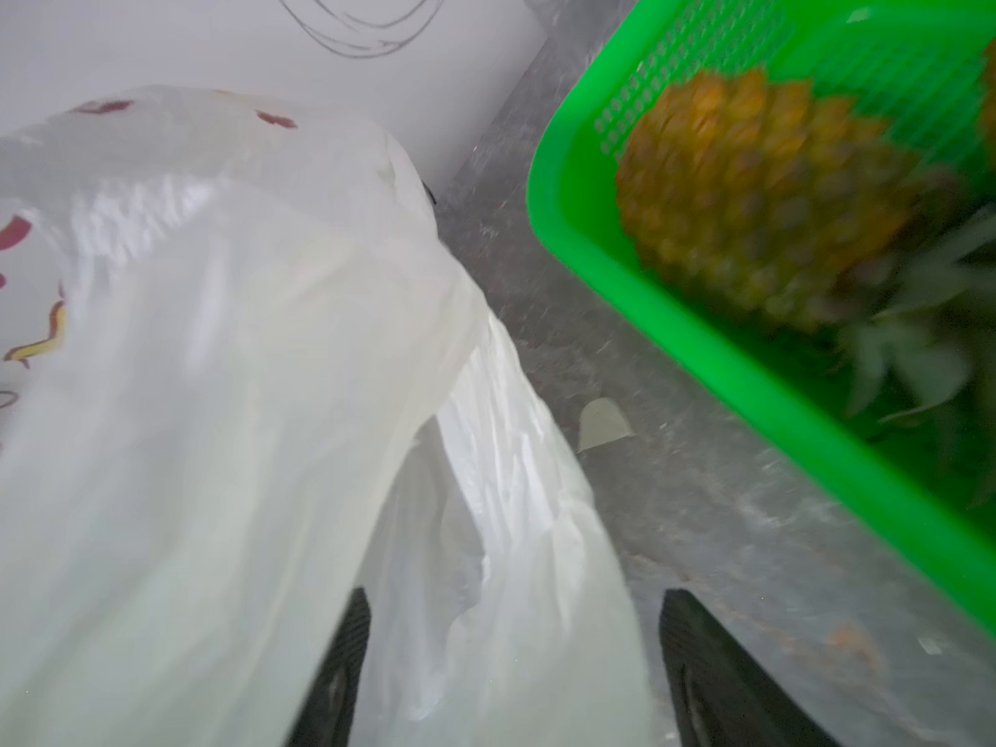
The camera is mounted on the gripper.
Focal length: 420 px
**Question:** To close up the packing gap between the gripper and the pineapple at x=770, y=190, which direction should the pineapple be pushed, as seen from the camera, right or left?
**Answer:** left

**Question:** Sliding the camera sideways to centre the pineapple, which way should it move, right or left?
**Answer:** right

